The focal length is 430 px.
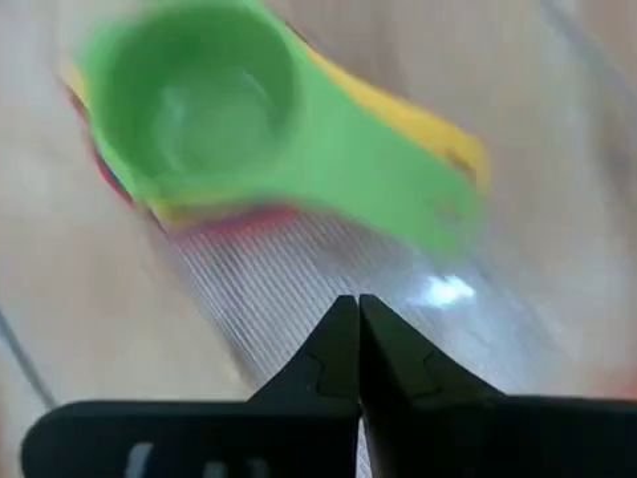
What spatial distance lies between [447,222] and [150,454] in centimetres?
12.5

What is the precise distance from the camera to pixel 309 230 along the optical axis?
0.20 metres

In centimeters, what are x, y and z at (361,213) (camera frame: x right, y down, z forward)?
(1.4, -0.8, 13.8)

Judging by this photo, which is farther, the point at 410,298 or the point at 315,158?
the point at 410,298

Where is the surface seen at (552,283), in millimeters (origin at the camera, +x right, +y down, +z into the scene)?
(107, 20, 198)

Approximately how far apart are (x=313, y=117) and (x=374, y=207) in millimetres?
34

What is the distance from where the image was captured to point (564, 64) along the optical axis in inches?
8.19

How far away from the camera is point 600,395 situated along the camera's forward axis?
0.633ft

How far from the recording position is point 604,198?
0.20m

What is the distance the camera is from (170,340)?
19.7 centimetres

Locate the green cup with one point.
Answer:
(226, 120)

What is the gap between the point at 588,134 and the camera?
0.20 meters

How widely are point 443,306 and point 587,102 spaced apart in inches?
4.70

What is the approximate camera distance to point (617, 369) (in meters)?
0.19

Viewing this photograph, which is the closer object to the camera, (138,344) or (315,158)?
(315,158)

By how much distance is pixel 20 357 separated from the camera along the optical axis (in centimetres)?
19.7

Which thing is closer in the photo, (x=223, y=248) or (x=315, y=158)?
(x=315, y=158)

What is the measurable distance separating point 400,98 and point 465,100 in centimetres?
3.1
